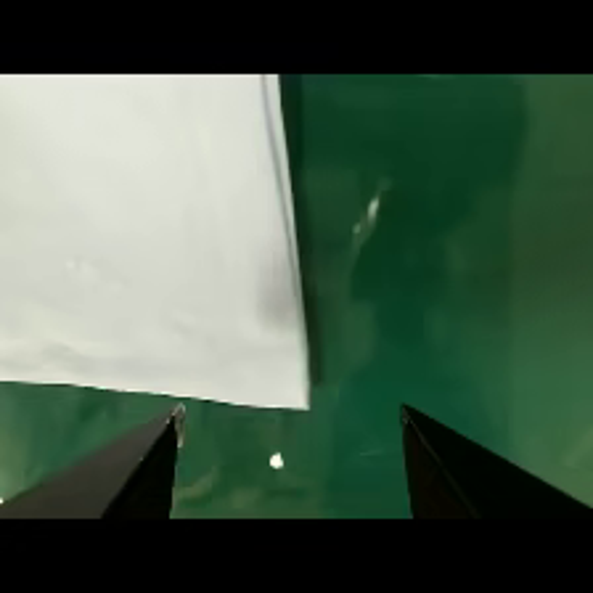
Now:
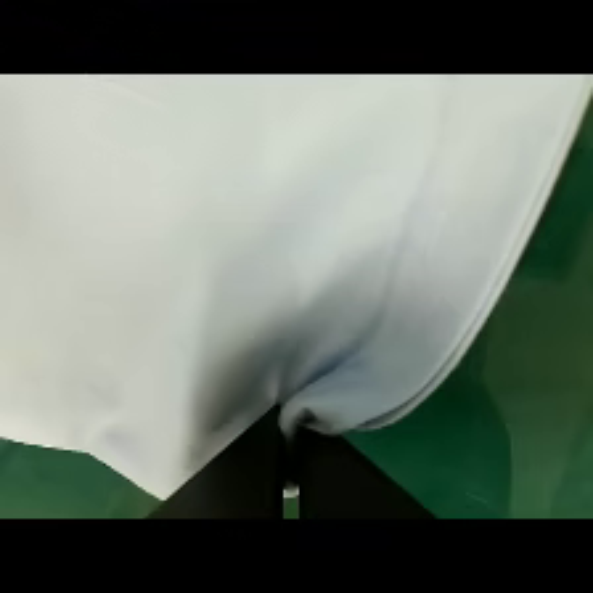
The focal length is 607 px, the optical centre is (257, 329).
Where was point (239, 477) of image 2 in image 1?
on the gripper
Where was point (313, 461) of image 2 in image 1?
on the gripper
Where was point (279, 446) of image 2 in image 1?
on the gripper
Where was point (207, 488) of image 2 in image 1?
on the gripper
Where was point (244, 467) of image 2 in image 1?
on the gripper
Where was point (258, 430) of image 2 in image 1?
on the gripper
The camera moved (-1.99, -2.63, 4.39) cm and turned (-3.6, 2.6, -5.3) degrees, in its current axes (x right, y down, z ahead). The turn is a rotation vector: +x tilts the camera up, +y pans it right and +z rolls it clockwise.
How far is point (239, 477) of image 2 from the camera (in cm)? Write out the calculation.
In image 1: it moves with the camera, so can't triangulate
Depth by eye ≈ 11.9 cm
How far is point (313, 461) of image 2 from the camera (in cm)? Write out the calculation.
In image 1: it moves with the camera, so can't triangulate
Depth by eye ≈ 12.8 cm
